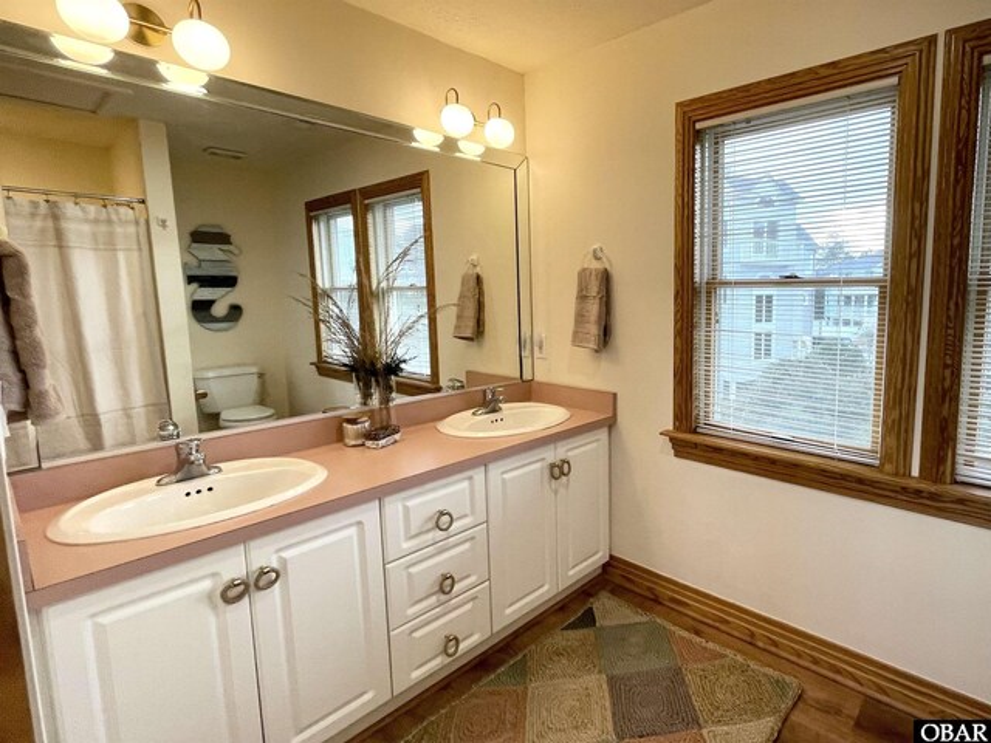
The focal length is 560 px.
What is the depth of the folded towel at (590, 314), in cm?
236.5
